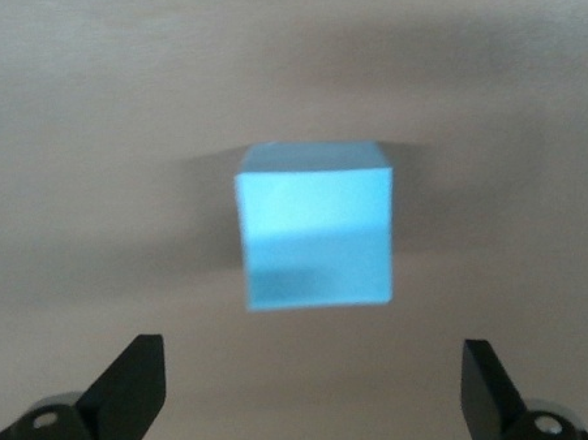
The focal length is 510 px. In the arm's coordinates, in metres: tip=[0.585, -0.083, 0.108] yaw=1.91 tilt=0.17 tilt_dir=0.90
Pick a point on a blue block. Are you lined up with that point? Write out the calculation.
Blue block: pixel (316, 228)
Where the gripper would land: (310, 296)
Gap right in the image ≈ 0.003 m
Gap up in the image ≈ 0.031 m
Image right, in the arm's axes = (cos(yaw), sin(yaw)) = (cos(1.91), sin(1.91)) = (-0.333, 0.943)
Image up, in the arm's axes = (-sin(yaw), cos(yaw)) = (-0.943, -0.333)
Move = gap right × image right + gap up × image up = 0.003 × (-0.333, 0.943) + 0.031 × (-0.943, -0.333) = (-0.030, -0.007) m
Target = tip + move = (0.585, -0.083) + (-0.030, -0.007) = (0.555, -0.090) m
Distance to move = √((-0.030)² + (-0.007)²) = 0.031 m
Lined up (within 0.02 m)? 0.031 ≥ 0.02, so no
